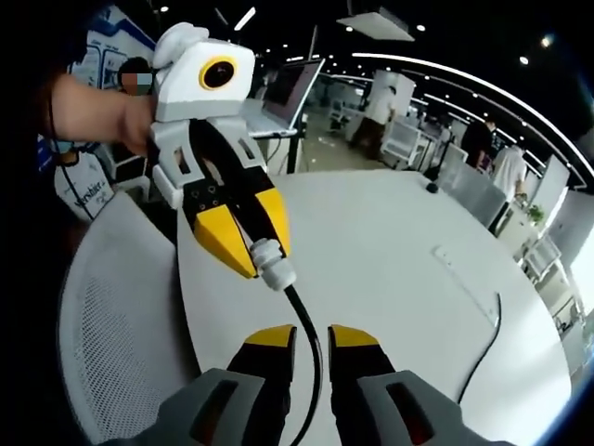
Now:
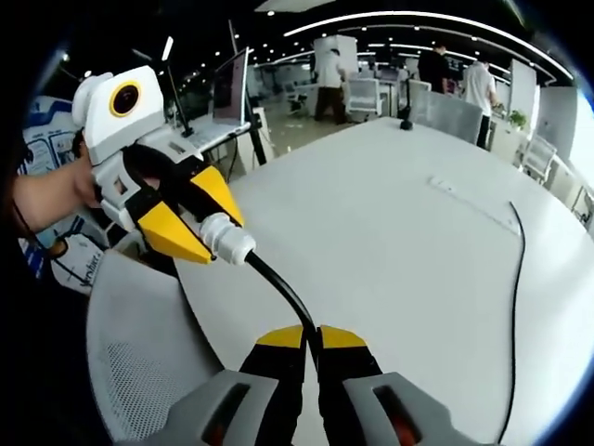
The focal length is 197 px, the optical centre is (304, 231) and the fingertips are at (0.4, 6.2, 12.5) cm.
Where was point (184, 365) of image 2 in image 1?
[155, 334]
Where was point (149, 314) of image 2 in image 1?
[138, 271]
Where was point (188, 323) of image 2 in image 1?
[170, 295]
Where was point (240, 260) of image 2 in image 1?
[280, 289]
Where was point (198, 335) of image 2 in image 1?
[176, 311]
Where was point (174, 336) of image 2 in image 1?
[152, 301]
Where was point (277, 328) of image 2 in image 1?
[267, 327]
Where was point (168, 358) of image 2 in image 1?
[142, 322]
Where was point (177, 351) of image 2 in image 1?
[153, 318]
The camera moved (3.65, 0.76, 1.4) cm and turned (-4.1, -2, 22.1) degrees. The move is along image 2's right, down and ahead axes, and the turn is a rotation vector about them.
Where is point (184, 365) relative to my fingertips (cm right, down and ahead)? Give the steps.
Same point in image 1: (155, 334)
Lens distortion: too large to triangulate
Estimated depth ≈ 19.0 cm
Right of the camera ≈ -17.0 cm
Down from the camera ≈ 19.0 cm
Offset = (right, down, depth) − fingertips = (-17.0, 19.0, 19.0) − (0.4, 6.2, 12.5) = (-17.4, 12.8, 6.5) cm
Between the fingers? no
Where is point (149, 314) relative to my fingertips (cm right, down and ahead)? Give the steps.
Same point in image 1: (138, 271)
Lens distortion: too large to triangulate
Estimated depth ≈ 21.2 cm
Right of the camera ≈ -23.8 cm
Down from the camera ≈ 12.8 cm
Offset = (right, down, depth) − fingertips = (-23.8, 12.8, 21.2) − (0.4, 6.2, 12.5) = (-24.2, 6.6, 8.7) cm
Between the fingers? no
